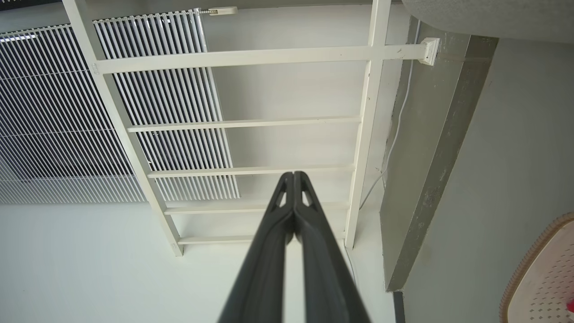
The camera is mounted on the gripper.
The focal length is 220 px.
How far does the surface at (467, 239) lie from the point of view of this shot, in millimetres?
603 mm

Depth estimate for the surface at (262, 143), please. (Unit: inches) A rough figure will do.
41 in

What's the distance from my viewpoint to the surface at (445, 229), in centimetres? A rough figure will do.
70 cm

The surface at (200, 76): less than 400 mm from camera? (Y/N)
N

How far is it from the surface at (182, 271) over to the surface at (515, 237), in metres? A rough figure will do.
1.24 m

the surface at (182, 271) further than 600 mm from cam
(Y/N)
Y

